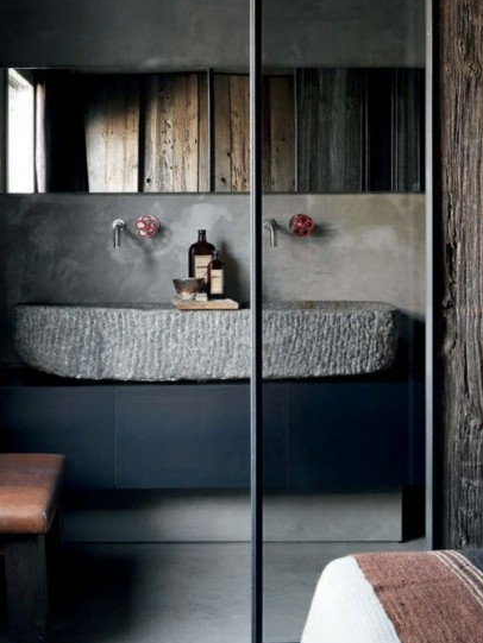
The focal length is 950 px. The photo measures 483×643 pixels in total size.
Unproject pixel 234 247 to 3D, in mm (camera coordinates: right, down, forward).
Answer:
(-28, -318, 4119)

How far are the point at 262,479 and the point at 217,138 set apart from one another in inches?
70.1

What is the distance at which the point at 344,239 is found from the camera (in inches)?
105

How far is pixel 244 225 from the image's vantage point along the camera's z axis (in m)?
4.13

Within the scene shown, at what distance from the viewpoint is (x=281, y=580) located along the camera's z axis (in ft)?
9.05

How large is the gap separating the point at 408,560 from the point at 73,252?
2.96 meters

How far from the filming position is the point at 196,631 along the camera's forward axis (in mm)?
2955

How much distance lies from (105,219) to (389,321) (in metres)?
1.85

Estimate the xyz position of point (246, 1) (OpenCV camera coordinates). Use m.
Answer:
(0.02, -1.35, 4.03)

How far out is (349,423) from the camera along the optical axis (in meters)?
2.79

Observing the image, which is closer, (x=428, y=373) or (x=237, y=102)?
(x=428, y=373)

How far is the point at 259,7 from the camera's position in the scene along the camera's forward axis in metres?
2.72

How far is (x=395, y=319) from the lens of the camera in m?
2.75

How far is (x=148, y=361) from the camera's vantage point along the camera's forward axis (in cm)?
364

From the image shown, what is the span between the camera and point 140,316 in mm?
3668

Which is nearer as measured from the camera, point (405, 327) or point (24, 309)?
point (405, 327)

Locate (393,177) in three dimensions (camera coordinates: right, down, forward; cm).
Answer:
(43, -41, 271)

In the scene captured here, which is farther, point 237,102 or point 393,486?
point 237,102

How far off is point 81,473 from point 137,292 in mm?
918

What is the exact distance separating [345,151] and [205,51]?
1.60 m

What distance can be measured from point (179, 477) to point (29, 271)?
4.04 ft
